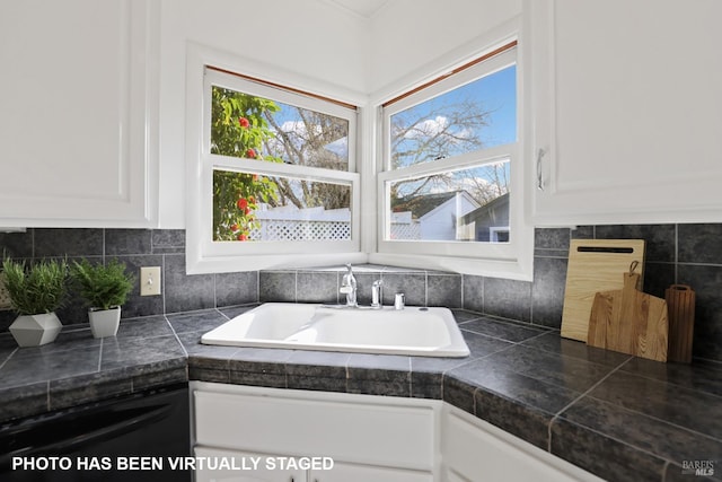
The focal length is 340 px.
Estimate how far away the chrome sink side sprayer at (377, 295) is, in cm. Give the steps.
Endpoints: (377, 279), (376, 308)
Physical size ≈ 13.2 cm
Apparent size = √((377 - 376)² + (308 - 279)²) = 29 px
Distance from the camera = focal length · physical size / apparent size = 340 · 13.2 / 29 = 154.8 cm
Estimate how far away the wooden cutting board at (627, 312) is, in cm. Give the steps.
Endpoints: (632, 263), (632, 355)
Physical size ≈ 26.9 cm
Apparent size = 355 - 263 = 92 px
Distance from the camera = focal length · physical size / apparent size = 340 · 26.9 / 92 = 99.4 cm
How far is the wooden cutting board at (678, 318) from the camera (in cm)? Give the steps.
Endpoints: (680, 284), (680, 362)
Physical size ≈ 21.6 cm
Apparent size = 362 - 284 = 78 px
Distance from the camera = focal length · physical size / apparent size = 340 · 21.6 / 78 = 94.2 cm
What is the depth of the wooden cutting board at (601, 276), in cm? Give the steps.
Endpoints: (585, 239), (585, 342)
Physical size ≈ 34.0 cm
Apparent size = 342 - 239 = 103 px
Distance from the camera = focal length · physical size / apparent size = 340 · 34.0 / 103 = 112.2 cm
